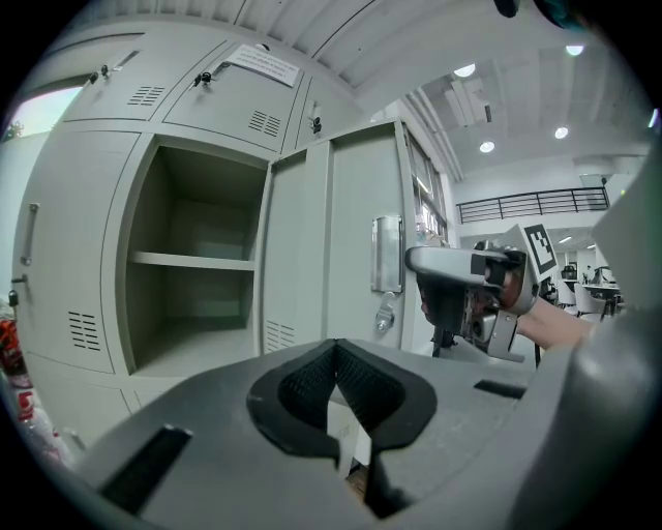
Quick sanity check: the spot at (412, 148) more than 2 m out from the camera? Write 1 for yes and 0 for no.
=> 1
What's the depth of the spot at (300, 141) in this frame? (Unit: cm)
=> 32.6 cm from the camera.
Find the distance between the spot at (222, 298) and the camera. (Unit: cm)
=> Depth: 53.3 cm.
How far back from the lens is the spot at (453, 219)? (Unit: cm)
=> Close to 427.7 cm.
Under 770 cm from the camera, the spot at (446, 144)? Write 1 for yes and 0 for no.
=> 1
